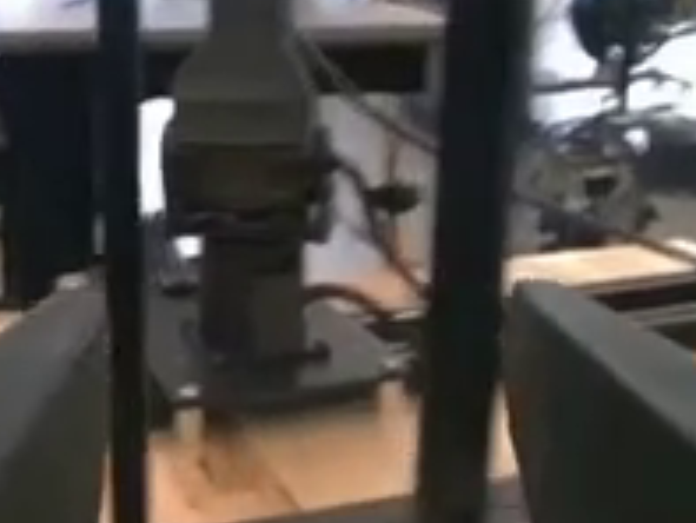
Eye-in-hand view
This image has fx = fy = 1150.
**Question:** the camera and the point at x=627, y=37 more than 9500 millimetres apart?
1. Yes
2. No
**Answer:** 2.

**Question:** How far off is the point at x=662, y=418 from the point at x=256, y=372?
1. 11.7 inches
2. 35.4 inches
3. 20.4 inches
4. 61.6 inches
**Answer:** 3.

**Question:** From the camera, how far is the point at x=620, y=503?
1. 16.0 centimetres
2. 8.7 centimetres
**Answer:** 2.

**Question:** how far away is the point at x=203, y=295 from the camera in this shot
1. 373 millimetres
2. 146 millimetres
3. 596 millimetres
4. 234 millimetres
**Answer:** 3.

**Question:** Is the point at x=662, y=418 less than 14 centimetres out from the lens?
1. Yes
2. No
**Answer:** 1.

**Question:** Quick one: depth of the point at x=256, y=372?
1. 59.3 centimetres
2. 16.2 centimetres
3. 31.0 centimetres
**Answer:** 1.

